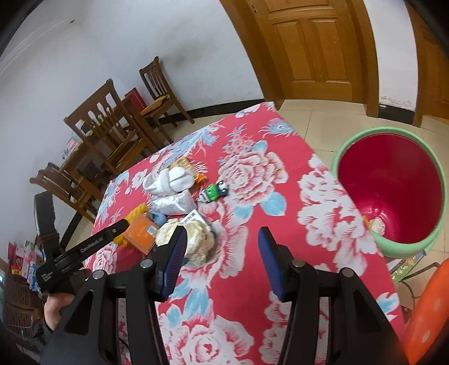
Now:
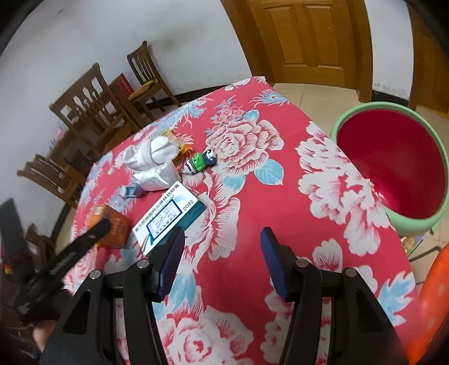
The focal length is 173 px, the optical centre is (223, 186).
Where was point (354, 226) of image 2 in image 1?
[344, 252]
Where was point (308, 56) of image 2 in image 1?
[316, 71]
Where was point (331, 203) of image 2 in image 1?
[325, 233]
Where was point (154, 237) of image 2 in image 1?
hidden
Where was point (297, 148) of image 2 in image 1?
[299, 181]
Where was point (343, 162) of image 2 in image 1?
[339, 195]
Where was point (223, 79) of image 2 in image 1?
[234, 95]
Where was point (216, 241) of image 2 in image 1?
[227, 263]
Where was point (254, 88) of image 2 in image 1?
[263, 116]
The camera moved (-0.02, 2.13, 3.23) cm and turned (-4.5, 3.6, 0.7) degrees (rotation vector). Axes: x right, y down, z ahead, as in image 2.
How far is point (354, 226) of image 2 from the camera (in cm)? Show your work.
Match in image 1: (344, 252)
Lens distortion: too large to triangulate
Depth by eye ≈ 12.1 cm
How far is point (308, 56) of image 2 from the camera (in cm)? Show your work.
Match in image 1: (316, 71)
Lens distortion: too large to triangulate
Depth by eye ≈ 97.4 cm
